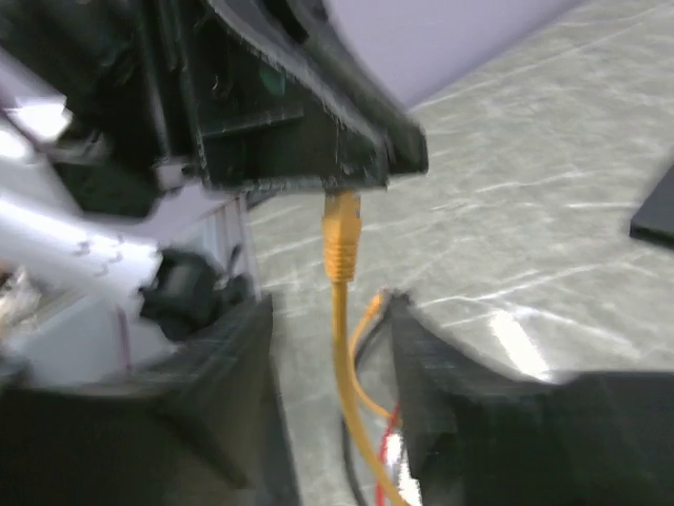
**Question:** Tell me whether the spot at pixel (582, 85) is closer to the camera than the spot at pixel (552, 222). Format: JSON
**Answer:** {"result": false}

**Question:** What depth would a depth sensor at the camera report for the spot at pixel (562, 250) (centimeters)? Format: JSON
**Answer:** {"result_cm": 40.4}

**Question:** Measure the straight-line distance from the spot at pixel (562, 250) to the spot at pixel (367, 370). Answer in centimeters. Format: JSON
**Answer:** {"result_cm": 22.7}

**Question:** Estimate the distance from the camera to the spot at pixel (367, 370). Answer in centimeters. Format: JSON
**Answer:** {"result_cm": 42.2}

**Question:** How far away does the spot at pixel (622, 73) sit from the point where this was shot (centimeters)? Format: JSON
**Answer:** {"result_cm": 50.5}

